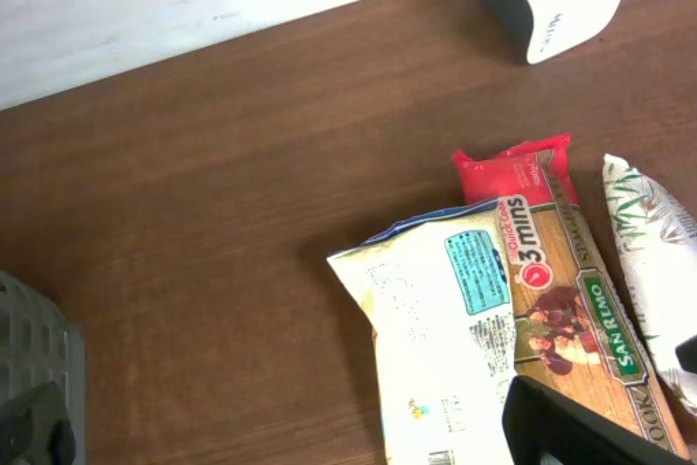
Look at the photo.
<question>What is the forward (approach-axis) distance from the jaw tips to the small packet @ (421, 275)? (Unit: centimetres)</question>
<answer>Estimated 21.3 cm.</answer>
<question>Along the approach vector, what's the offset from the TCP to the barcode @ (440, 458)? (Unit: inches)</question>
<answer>5.5 in or so.</answer>
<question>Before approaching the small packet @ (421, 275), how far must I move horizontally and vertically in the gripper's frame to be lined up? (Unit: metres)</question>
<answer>Move the gripper 0.098 m to the right and 0.090 m down.</answer>
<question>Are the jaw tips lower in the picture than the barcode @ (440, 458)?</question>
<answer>No.</answer>
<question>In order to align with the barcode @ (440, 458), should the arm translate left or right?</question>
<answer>From what I can see, right.</answer>
